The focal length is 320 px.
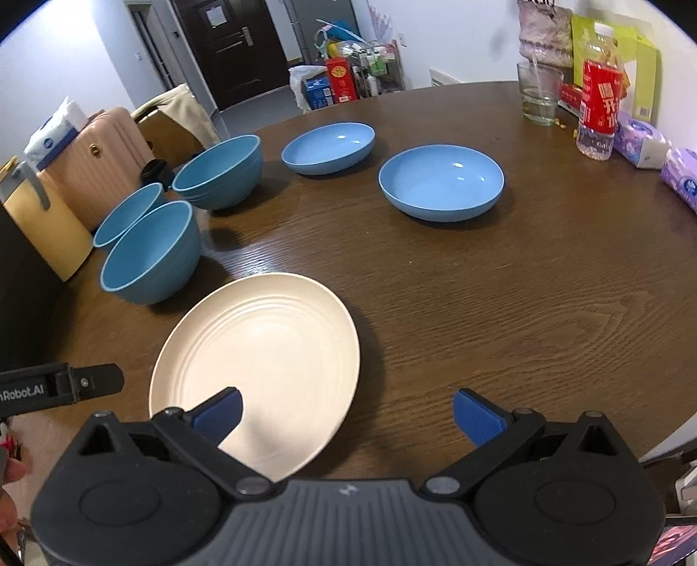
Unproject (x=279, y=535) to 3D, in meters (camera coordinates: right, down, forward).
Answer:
(-0.011, 0.036, 0.043)

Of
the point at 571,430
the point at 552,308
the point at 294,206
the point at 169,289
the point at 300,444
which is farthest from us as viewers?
the point at 294,206

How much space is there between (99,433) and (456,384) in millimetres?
223

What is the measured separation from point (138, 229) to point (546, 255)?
0.51 meters

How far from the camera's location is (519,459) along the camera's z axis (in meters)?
0.07

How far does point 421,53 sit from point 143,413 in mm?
1825

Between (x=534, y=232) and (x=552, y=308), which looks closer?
(x=552, y=308)

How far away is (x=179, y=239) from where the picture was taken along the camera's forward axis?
0.31 m

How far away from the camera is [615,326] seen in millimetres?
215

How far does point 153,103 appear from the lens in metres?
0.64

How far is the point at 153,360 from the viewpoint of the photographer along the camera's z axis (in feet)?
1.03

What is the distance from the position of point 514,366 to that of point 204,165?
529 millimetres

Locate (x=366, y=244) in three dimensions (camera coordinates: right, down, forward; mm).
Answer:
(18, -75, 336)

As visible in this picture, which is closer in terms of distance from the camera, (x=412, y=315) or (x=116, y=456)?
(x=116, y=456)

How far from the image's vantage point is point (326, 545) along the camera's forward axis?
0.137 feet

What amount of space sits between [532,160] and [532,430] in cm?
44.2

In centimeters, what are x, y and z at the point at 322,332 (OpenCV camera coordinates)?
(-2.2, 1.4, 27.0)

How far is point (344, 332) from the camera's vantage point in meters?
0.25

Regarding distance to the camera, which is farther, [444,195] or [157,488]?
[444,195]

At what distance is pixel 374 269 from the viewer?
1.025 ft

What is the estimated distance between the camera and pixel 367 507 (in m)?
0.05

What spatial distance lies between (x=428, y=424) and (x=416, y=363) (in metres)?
0.05

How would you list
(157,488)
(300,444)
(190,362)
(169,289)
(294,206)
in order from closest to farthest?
(157,488)
(300,444)
(190,362)
(169,289)
(294,206)
